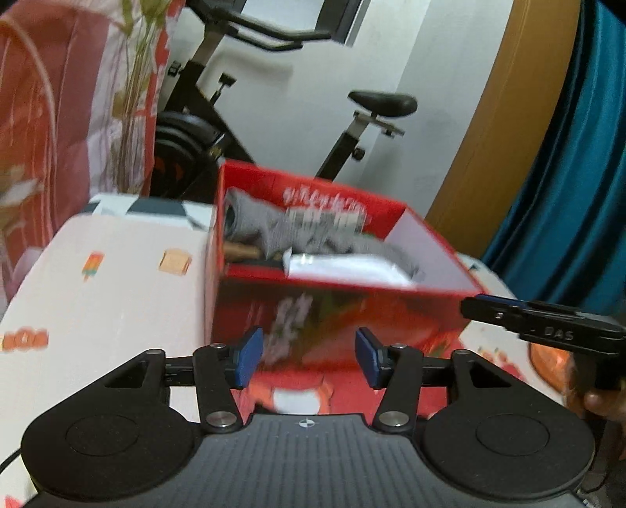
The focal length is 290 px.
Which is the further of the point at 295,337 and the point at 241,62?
the point at 241,62

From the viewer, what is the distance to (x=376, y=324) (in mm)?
264

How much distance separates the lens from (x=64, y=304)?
0.241 m

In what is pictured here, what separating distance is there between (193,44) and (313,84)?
521mm

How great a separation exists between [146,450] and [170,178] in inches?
38.78

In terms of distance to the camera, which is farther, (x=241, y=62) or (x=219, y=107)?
(x=219, y=107)

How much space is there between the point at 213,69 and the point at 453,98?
89.9cm

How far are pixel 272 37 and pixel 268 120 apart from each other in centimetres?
57.1

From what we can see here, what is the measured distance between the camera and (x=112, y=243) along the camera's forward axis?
1.137 feet

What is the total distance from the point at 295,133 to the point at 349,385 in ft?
3.637

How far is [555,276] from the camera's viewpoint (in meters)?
0.712

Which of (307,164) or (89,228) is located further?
(307,164)

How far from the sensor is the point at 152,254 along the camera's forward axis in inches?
14.19

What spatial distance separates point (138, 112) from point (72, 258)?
41.5cm

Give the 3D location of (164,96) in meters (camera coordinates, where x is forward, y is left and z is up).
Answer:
(0.757, 0.467, 0.548)

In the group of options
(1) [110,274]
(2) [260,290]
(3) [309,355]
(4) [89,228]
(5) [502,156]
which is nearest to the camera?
(2) [260,290]

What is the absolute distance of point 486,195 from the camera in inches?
32.07

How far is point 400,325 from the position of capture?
0.277 metres

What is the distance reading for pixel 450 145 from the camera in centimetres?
81.2

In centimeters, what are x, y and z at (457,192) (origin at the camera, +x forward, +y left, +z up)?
(78.9, -45.4, 21.7)

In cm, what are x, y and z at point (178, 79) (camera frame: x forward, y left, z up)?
(70.5, 39.8, 56.7)

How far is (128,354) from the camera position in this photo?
23.6 centimetres

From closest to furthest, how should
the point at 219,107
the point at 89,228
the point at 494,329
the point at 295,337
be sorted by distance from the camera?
the point at 295,337
the point at 89,228
the point at 494,329
the point at 219,107
